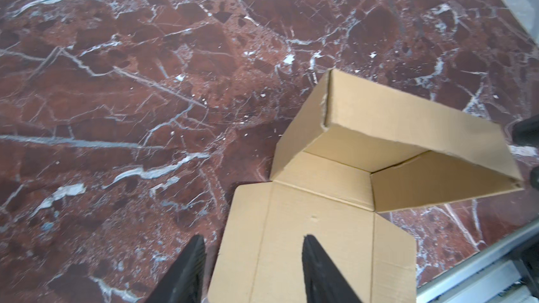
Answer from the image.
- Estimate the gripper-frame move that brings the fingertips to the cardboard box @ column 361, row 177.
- Right: 15.1cm, down: 11.2cm, forward: 17.8cm.
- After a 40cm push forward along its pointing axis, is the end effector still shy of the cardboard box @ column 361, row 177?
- Nope.
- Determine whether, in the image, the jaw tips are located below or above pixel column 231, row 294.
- Above.
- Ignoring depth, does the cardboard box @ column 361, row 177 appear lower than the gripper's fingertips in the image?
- Nope.
